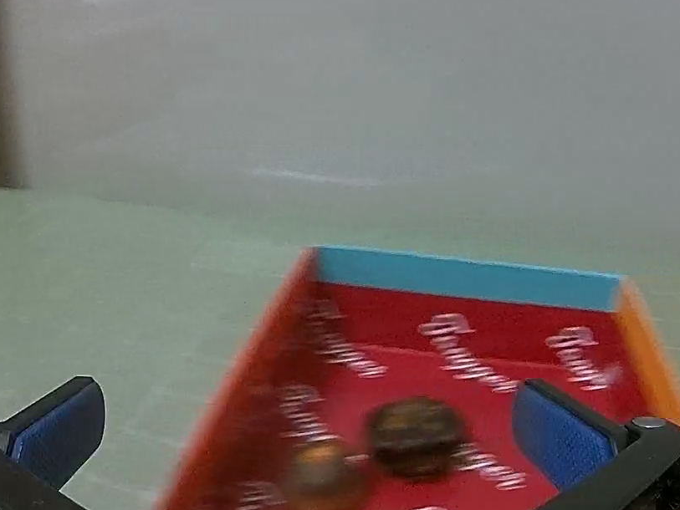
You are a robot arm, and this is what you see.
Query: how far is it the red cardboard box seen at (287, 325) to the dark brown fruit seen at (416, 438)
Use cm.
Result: roughly 7.9 centimeters
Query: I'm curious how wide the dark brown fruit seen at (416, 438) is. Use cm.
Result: Something like 4.0 centimeters.
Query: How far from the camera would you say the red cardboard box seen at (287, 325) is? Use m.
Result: Approximately 0.277 meters.
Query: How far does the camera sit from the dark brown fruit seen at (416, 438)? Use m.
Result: It's roughly 0.233 meters from the lens.
